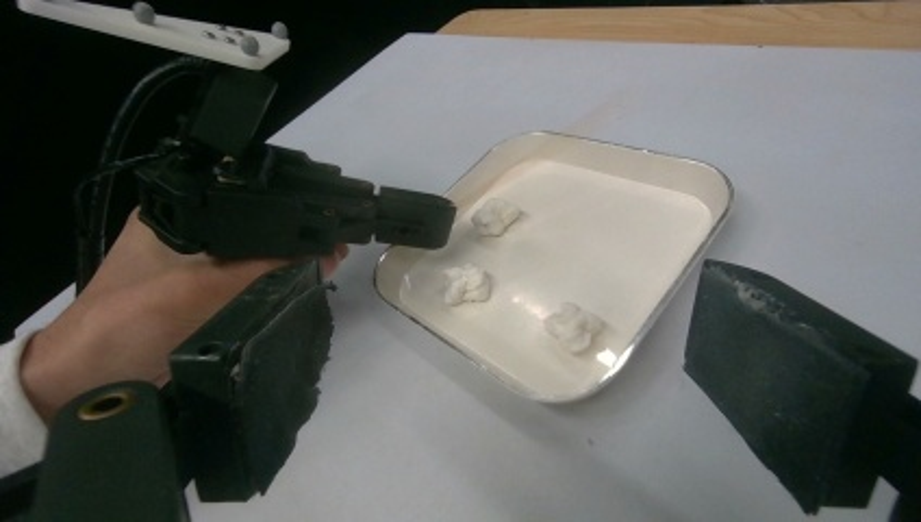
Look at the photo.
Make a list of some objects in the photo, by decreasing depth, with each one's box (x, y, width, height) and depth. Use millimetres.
1. white cotton ball: [471, 198, 50, 39], 276 mm
2. white cotton ball: [443, 263, 48, 44], 252 mm
3. white metal tray: [376, 133, 356, 269], 251 mm
4. white cotton ball: [543, 302, 61, 50], 203 mm

